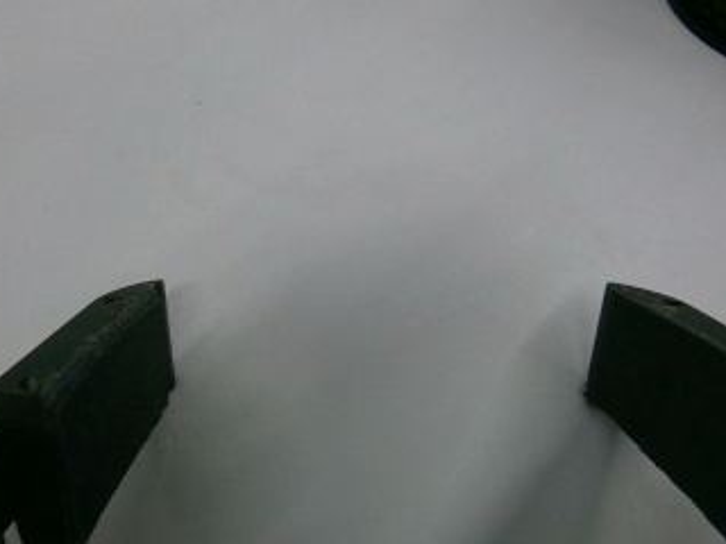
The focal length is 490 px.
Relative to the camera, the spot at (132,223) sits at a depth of 11.8 centimeters.
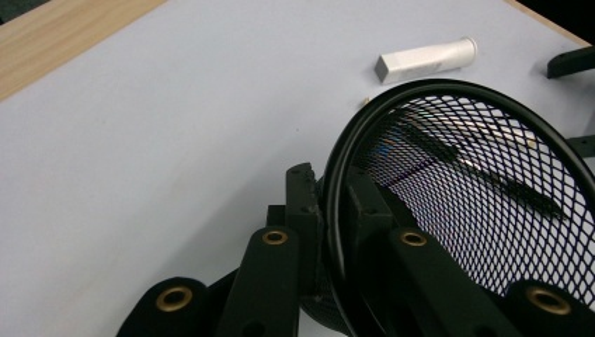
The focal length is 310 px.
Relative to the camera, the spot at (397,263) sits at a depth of 6.5 centimeters.
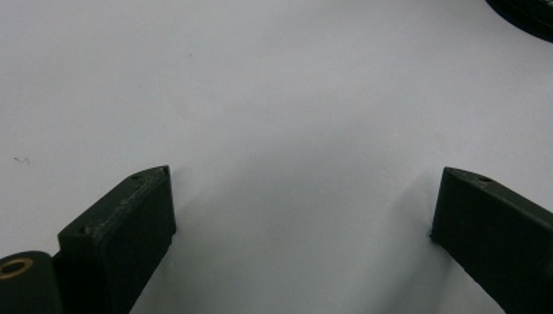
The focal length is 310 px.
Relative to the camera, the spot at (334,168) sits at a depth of 11.4 centimeters.
